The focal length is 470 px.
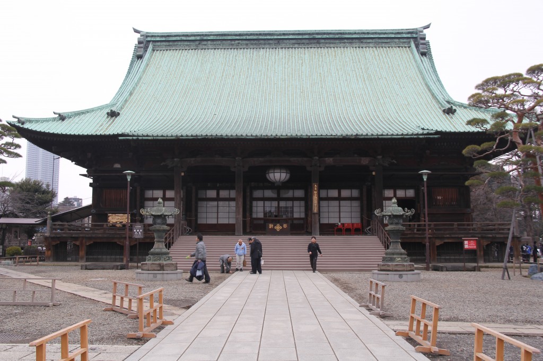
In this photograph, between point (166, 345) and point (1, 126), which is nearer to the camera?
point (166, 345)

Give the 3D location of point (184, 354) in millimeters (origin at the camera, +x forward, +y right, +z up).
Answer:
(6578, -1210, -2431)

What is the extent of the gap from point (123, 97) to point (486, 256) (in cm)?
2317

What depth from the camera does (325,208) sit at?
2873 centimetres

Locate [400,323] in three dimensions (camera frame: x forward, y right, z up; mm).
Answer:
(9078, 2477, -2753)

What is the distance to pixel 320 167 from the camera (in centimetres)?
2531

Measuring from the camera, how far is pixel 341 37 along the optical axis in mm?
34469

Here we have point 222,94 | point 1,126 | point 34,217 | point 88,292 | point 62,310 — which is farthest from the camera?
point 34,217

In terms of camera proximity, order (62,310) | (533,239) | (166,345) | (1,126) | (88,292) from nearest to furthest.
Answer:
(166,345), (62,310), (88,292), (1,126), (533,239)

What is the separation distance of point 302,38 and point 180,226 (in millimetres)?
17591

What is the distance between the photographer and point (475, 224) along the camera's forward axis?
81.0ft

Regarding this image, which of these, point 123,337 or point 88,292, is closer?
point 123,337

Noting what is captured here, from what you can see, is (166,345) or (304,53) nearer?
(166,345)

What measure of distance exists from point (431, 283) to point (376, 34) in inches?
922

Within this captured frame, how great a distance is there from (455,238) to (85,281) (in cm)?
1725

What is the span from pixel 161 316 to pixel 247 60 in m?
27.6

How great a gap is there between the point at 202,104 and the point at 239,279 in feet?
52.3

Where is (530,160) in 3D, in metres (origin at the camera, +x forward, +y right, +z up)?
(18.36, 10.07, 0.77)

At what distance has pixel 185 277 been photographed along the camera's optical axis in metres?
17.8

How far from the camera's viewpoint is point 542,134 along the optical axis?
17.5 meters

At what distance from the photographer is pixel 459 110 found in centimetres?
2775

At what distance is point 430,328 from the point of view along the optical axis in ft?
29.6

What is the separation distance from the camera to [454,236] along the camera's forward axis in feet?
77.1
